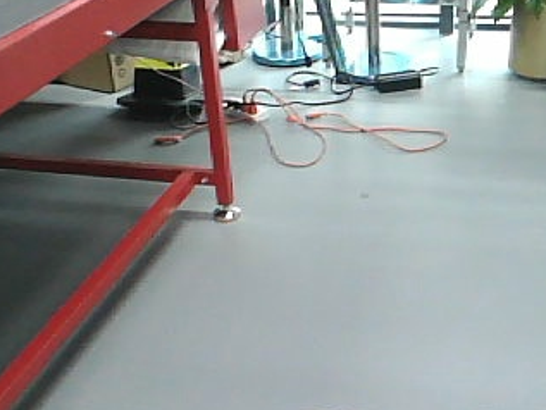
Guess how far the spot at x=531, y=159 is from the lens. The spot at x=531, y=159 sits about 2.59 m away.
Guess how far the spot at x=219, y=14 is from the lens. The spot at x=219, y=14 sits about 2.34 m away.
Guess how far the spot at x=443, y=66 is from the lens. The spot at x=443, y=66 sits about 3.36 m away.
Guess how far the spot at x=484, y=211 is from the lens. The spot at x=484, y=211 sits about 2.34 m away.
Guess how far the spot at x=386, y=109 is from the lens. The spot at x=386, y=109 sits about 3.04 m away.
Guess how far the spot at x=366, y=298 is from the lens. The spot at x=366, y=298 sits about 2.01 m away.
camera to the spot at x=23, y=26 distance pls Roughly 1.52 m from the viewpoint.
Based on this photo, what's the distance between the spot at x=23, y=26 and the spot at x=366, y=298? Roughly 0.97 m.
